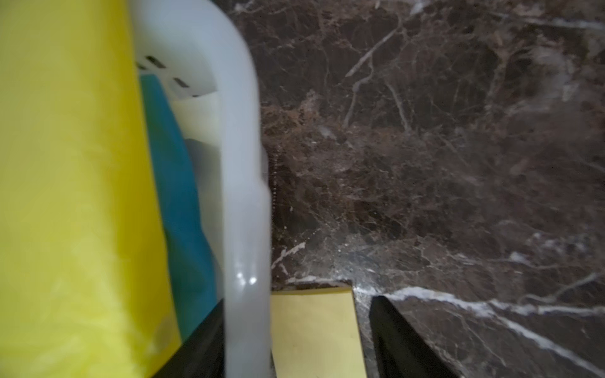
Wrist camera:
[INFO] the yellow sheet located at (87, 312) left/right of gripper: Left
